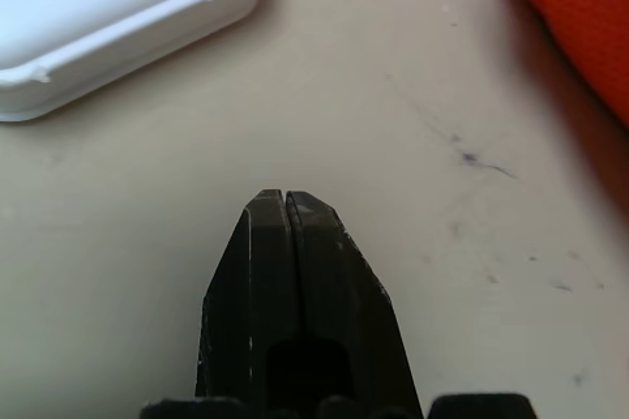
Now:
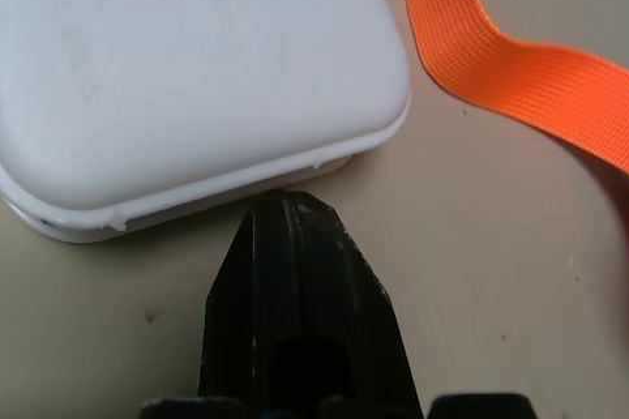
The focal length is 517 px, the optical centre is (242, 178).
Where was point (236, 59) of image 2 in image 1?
out of view
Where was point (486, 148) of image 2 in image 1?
out of view
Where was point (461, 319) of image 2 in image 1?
[343, 64]
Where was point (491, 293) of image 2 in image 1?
[369, 40]
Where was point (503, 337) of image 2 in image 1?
[386, 76]
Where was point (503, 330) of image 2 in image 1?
[385, 71]
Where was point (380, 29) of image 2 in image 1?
out of view
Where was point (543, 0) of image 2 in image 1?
out of view
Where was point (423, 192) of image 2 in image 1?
out of view
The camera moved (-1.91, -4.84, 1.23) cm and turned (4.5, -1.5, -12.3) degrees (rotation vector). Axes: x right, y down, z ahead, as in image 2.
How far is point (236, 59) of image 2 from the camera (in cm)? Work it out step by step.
Match in image 1: out of view, so can't triangulate
Depth by eye ≈ 9.8 cm
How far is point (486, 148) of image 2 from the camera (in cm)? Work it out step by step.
Match in image 1: out of view, so can't triangulate
Depth by eye ≈ 14.3 cm
